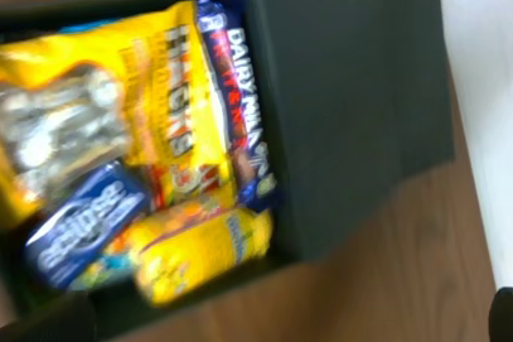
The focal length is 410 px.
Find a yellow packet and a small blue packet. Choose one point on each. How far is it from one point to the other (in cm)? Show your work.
Yellow packet: pixel (184, 259), depth ≈ 25.8 cm
Small blue packet: pixel (67, 242), depth ≈ 24.9 cm
Gap in the image plane ≈ 7.1 cm
Depth gap = 25.8 - 24.9 = 0.9 cm
Straight-line distance = sqrt(gap in the image plane^2 + depth gap^2) = sqrt(7.1^2 + 0.9^2) = 7.2 cm
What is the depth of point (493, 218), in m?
0.497
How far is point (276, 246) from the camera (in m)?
0.308
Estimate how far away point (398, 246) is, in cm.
44.7
